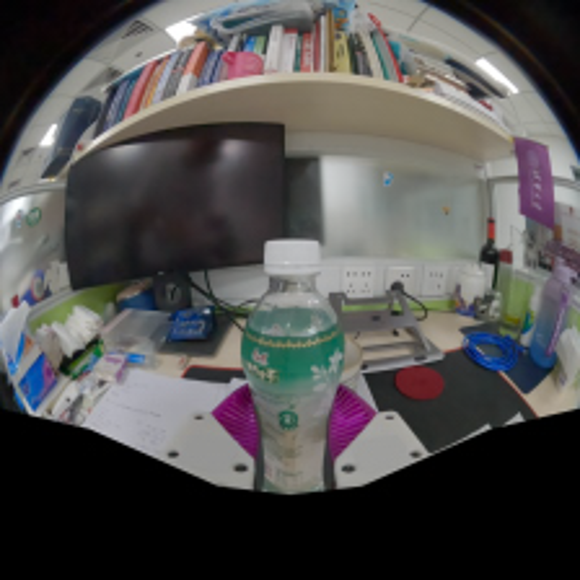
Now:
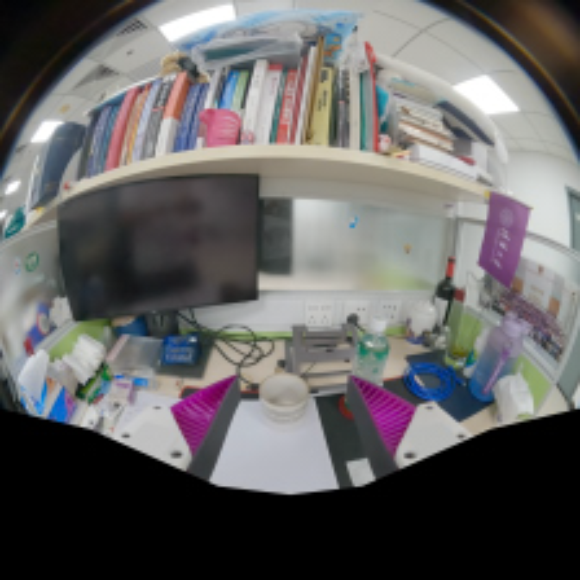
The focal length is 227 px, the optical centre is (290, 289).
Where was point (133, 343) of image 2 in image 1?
[135, 316]
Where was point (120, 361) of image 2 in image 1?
[115, 333]
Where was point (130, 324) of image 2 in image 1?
[136, 297]
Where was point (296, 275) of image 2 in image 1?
[330, 238]
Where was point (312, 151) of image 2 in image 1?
[337, 77]
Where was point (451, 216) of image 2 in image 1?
[482, 177]
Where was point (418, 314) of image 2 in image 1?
[467, 278]
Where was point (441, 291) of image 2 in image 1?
[485, 255]
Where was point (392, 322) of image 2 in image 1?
[439, 293]
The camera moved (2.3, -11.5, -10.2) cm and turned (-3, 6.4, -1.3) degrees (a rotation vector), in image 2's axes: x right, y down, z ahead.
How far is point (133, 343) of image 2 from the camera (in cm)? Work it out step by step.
Same point in image 1: (135, 316)
Lens distortion: too large to triangulate
Depth by eye: about 49.5 cm
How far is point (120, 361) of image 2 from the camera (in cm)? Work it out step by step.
Same point in image 1: (115, 333)
Lens distortion: too large to triangulate
Depth by eye: about 42.1 cm
